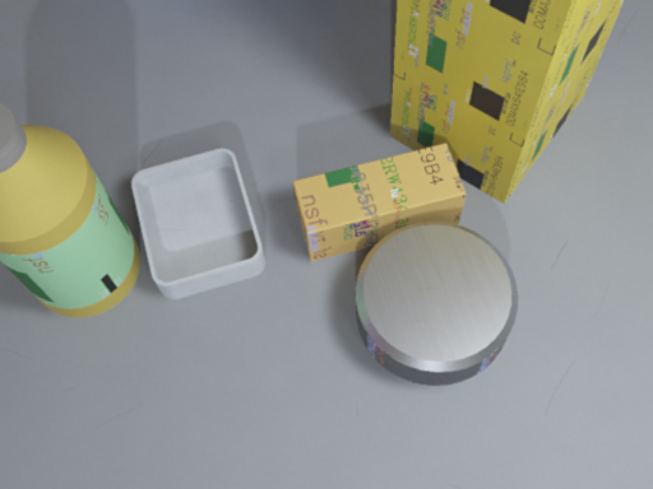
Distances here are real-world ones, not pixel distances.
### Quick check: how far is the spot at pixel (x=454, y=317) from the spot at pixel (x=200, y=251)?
15 centimetres

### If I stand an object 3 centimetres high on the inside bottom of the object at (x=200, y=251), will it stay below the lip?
no

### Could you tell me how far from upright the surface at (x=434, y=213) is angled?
0 deg

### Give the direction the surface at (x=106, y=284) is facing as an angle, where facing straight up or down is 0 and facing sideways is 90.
90 deg

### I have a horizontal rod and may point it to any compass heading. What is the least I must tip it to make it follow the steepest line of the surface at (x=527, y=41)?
90 deg

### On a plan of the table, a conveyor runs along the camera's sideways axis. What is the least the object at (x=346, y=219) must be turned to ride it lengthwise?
15 deg

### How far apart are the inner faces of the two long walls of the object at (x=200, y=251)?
6 centimetres

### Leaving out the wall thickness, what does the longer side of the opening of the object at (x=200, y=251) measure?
7 centimetres

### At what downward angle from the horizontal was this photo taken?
65 deg

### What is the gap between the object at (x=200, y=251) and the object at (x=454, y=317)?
6 centimetres

